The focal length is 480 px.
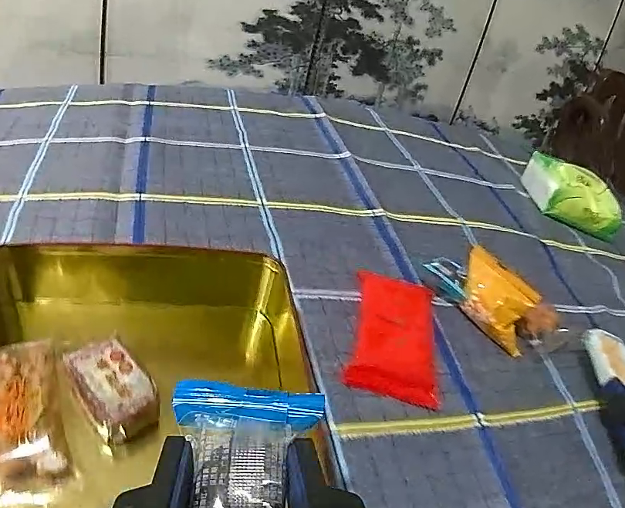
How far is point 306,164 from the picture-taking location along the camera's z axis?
1.601 ft

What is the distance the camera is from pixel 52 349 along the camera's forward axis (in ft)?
0.71

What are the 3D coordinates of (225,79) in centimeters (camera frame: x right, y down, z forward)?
(-19.6, -43.1, 109.4)

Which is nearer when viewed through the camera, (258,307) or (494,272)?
(258,307)

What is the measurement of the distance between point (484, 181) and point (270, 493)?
0.57 m

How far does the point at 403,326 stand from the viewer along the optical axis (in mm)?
314

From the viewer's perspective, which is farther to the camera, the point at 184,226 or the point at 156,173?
the point at 156,173

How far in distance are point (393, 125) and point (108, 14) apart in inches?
28.33

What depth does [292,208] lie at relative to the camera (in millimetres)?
416

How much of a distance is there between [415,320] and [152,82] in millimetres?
976

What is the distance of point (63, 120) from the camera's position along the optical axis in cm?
46.3

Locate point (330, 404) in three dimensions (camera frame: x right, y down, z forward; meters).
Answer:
(0.012, 0.086, 0.265)

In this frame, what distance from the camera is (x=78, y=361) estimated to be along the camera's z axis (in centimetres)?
21.3

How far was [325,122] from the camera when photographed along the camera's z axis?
593 millimetres

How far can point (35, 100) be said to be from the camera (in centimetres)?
49.9

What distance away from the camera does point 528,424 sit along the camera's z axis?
29.2 cm

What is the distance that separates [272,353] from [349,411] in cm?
5.6

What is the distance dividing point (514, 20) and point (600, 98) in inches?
16.31

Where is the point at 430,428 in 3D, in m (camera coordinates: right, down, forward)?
(0.074, 0.103, 0.269)

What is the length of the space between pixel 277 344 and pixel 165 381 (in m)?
0.07

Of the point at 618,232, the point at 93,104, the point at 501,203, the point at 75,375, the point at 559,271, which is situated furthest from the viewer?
the point at 618,232

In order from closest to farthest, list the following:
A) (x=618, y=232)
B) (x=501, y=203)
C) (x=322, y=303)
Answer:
(x=322, y=303) < (x=501, y=203) < (x=618, y=232)

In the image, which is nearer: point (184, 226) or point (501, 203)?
point (184, 226)
